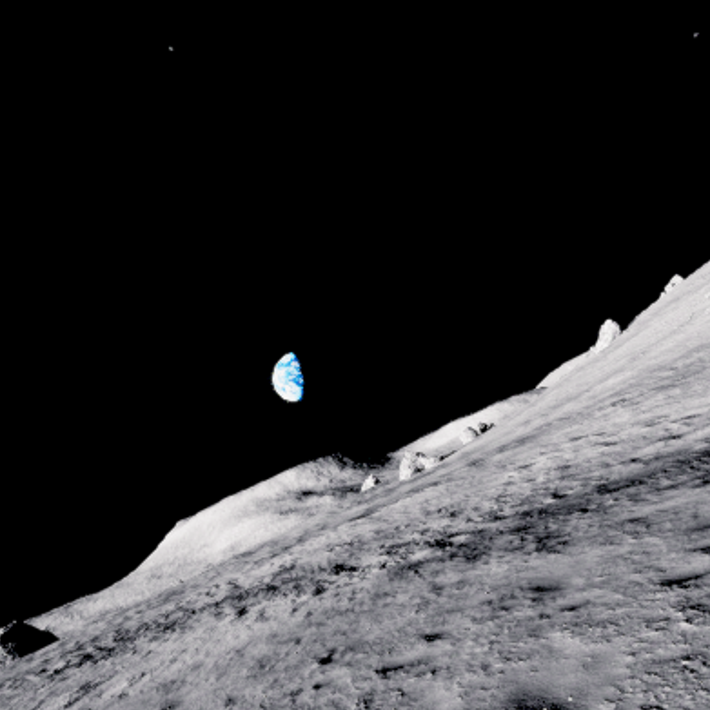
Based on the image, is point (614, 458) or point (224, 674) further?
point (614, 458)

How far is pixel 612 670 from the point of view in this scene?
18.2 ft

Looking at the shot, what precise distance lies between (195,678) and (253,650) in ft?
5.11

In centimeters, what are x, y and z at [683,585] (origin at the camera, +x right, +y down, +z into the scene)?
(398, 287, 704)

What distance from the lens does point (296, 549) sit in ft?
141

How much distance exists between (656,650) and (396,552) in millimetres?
15138

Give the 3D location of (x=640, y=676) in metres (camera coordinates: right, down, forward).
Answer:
(2.66, 3.05, 5.26)

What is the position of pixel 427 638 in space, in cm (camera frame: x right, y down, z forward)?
(117, 465, 895)

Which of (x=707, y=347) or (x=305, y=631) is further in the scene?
(x=707, y=347)

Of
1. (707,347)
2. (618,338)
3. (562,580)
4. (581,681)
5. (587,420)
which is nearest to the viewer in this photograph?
(581,681)

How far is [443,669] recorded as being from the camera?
24.1ft

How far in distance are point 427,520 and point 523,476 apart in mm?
4577

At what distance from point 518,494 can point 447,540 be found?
4.52 m

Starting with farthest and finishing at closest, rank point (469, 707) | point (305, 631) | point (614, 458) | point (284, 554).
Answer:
point (284, 554) > point (614, 458) > point (305, 631) > point (469, 707)

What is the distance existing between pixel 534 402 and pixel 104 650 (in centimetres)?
5922

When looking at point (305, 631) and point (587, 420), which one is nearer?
point (305, 631)

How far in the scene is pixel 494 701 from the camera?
5849 mm

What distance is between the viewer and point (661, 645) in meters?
5.71

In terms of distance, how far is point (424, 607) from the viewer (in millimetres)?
10998

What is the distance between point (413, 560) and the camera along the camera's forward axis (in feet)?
56.2

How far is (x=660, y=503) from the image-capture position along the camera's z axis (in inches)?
457

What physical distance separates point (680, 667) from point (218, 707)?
26.4ft

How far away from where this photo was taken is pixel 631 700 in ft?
16.1
